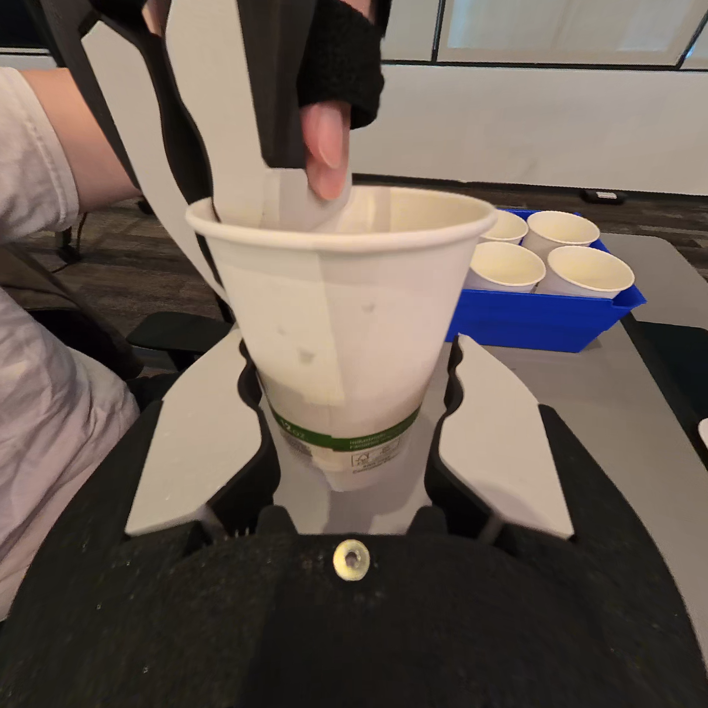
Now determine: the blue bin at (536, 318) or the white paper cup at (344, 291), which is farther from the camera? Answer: blue bin
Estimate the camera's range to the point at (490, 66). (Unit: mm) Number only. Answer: 2025
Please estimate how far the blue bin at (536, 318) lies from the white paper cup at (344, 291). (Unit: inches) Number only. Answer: 14.5
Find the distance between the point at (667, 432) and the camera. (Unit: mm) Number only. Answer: 334
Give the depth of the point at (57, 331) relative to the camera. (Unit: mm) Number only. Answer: 548
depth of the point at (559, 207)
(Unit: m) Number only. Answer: 2.346
